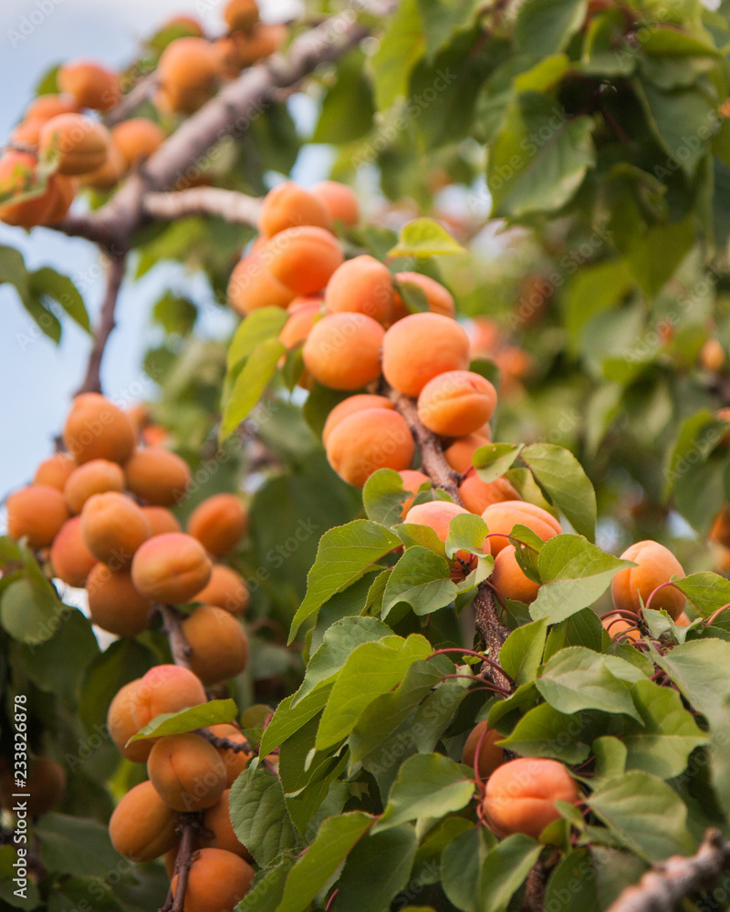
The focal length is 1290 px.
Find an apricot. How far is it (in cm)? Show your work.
Position in the image: (526, 795)
Edge pixels: (485, 816), (569, 774)
Apparent span = √((569 - 485)² + (816 - 774)²) = 94 px
Actual span ≈ 4.4 cm
Depth = focal length · actual span / apparent span = 1290 · 4.4 / 94 = 60.4 cm
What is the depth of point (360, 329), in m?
0.848
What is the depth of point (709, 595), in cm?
69.8
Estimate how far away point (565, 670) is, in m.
0.628
